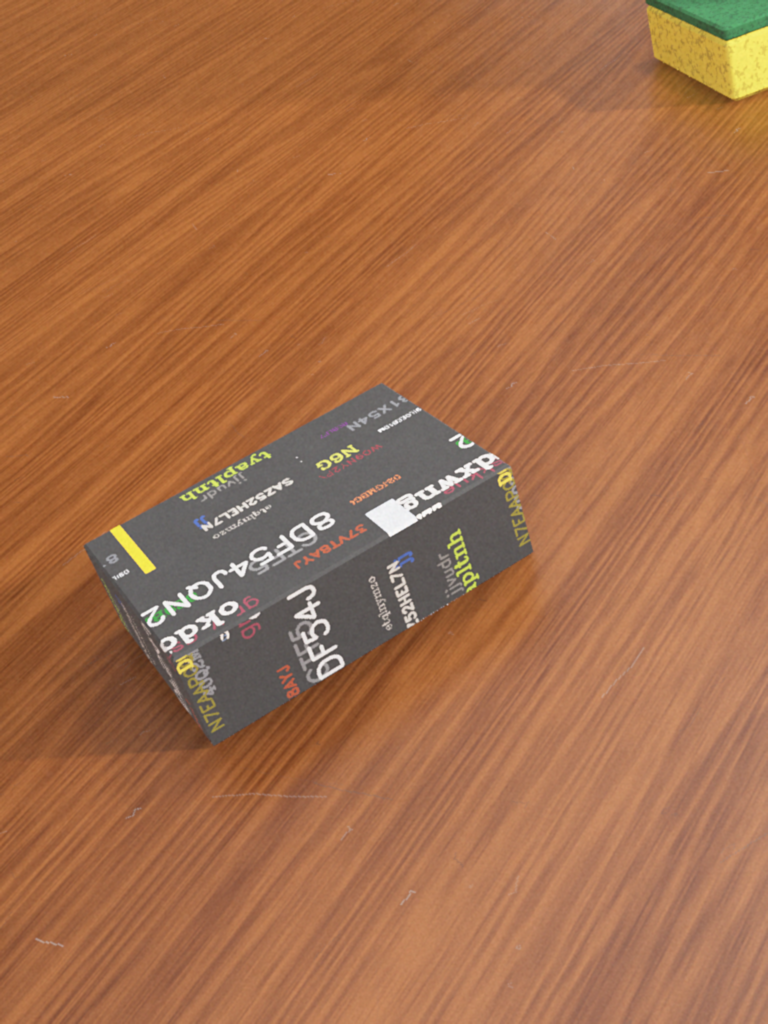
Check if the point at (180, 483) is closer to camera than the point at (297, 592). Return a boolean.
Answer:
false
Which is at less depth: the box at (309, 555) or the point at (308, 408)? Answer in a sentence.
Answer:
The box at (309, 555) is the nearer one.
How far apart are the point at (168, 843) and the box at (309, 555) in real space, point to point? Answer in a sentence.
Answer:
It comes to 0.081 m.
Give me the direct distance from the point at (222, 555) to the point at (180, 483). Tell me briefly.
Answer:
Approximately 0.105 m.
What depth does the camera see the point at (53, 1001) at? Tell me briefly.
Answer:
About 0.304 m from the camera.
